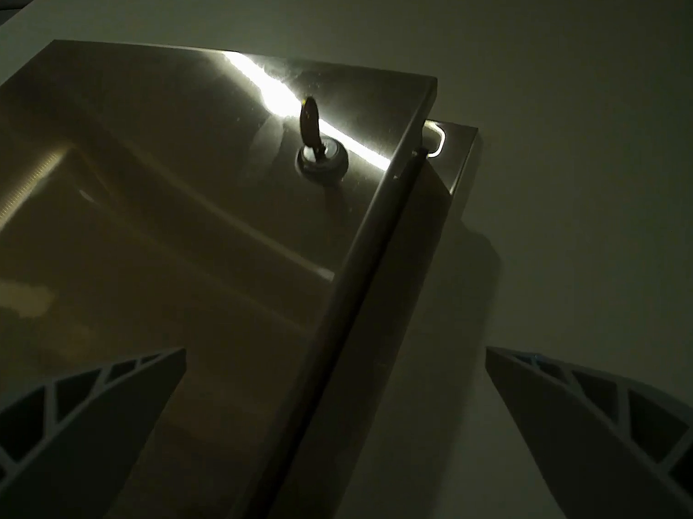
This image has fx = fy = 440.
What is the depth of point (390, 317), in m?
0.21
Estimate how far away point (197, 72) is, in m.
0.26
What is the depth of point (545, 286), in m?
0.21
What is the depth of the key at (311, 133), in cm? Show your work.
True size ≈ 2.4 cm
Edges: (305, 99), (315, 154)
Apparent size = √((315 − 305)² + (154 − 99)²) = 56 px
Depth = focal length × true size ÷ apparent size = 440 × 2.4 ÷ 56 = 18.9 cm
